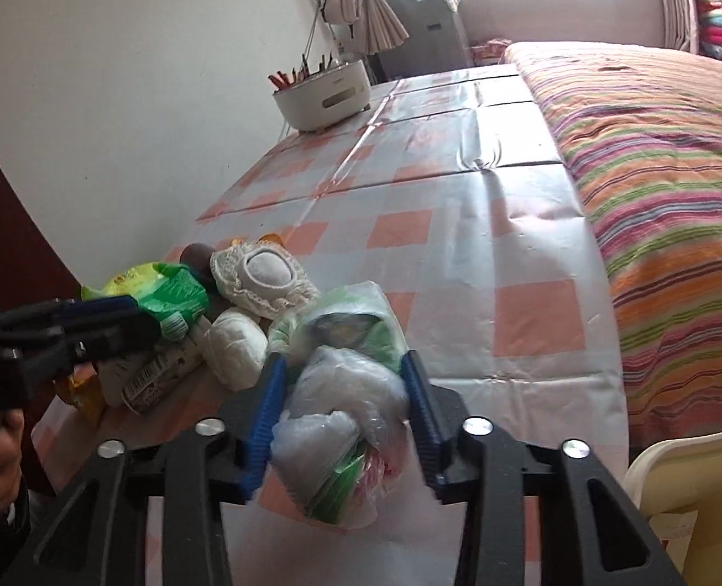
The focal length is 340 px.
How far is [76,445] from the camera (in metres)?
0.23

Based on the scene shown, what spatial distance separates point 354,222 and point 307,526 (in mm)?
277

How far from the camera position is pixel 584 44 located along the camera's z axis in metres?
0.79

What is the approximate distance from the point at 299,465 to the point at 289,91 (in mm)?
703

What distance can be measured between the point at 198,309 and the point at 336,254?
0.433 feet

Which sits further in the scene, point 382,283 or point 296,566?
point 382,283

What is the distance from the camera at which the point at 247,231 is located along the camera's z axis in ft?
1.36

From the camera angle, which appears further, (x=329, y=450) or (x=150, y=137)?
(x=150, y=137)

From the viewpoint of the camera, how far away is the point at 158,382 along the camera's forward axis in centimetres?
23.1

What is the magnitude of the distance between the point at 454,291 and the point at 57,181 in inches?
27.89

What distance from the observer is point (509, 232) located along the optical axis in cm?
25.0

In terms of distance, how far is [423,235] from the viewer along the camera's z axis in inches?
11.25

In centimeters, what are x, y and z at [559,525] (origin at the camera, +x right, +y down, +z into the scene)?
(4.2, 4.9, 5.0)

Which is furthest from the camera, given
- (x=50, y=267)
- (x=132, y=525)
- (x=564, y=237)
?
(x=50, y=267)

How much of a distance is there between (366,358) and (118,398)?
0.849 ft

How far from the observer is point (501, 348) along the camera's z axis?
18.3cm

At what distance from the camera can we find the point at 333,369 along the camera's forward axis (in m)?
0.10

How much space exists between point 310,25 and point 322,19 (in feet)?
0.49

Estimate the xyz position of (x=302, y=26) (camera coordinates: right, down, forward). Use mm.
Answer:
(-231, -1126, 1100)

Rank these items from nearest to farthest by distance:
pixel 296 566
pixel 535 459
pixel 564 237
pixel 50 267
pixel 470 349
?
pixel 535 459 → pixel 296 566 → pixel 470 349 → pixel 564 237 → pixel 50 267

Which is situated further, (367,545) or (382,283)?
(382,283)

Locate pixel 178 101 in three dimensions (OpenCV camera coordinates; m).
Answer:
(-0.456, -0.484, 0.669)

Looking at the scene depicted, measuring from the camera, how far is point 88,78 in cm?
43.4
